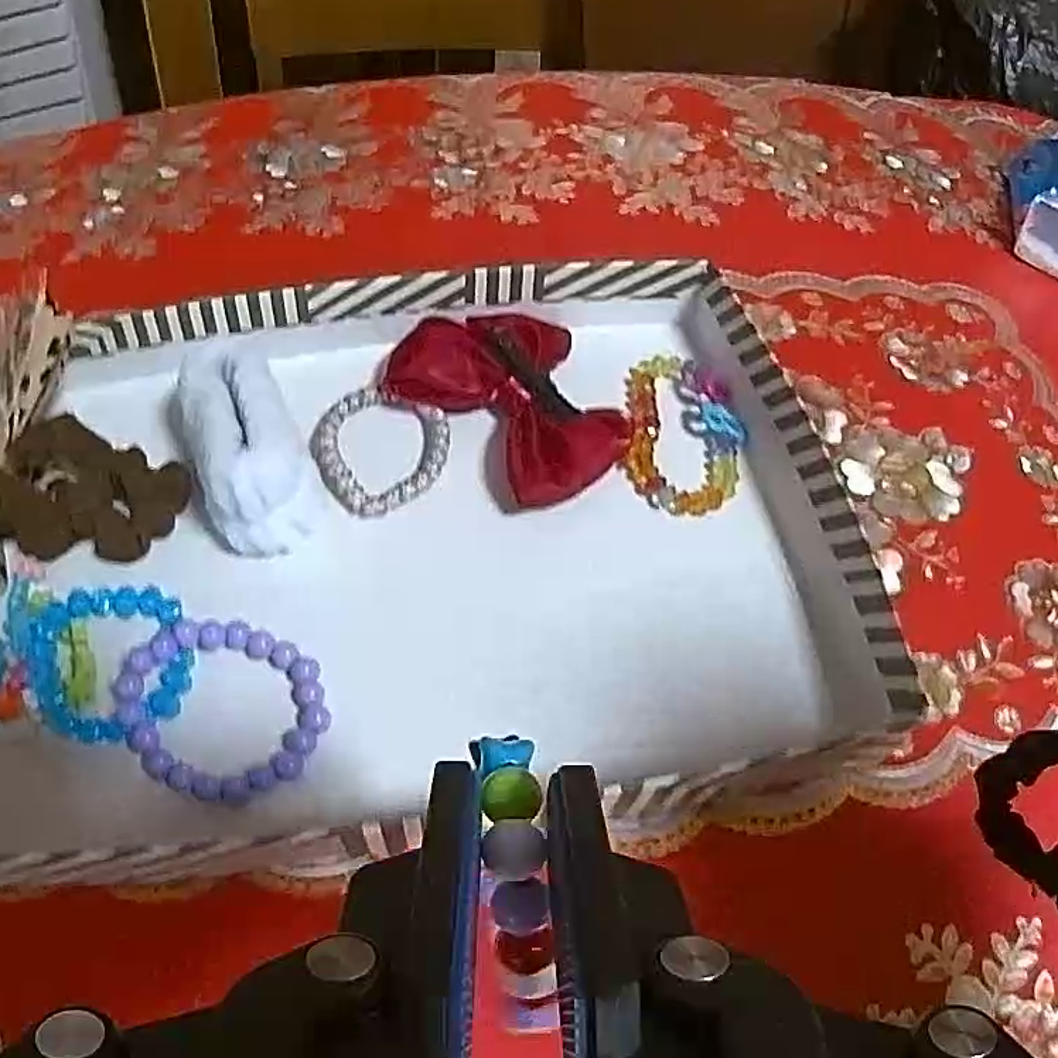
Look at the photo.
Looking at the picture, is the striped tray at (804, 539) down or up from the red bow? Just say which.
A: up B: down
B
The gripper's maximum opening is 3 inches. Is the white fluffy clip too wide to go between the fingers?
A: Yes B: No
B
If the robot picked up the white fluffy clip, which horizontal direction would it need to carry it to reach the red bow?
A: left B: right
B
